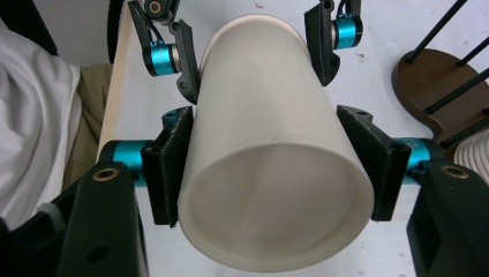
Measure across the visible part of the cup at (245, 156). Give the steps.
Physical size ≈ 5.4 cm
Edge pixels: (181, 187), (335, 113)
Size in pixels = √((335 − 181)² + (187 − 113)²) = 171 px
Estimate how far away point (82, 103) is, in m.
0.304
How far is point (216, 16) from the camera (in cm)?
29.0
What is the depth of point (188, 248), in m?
0.181
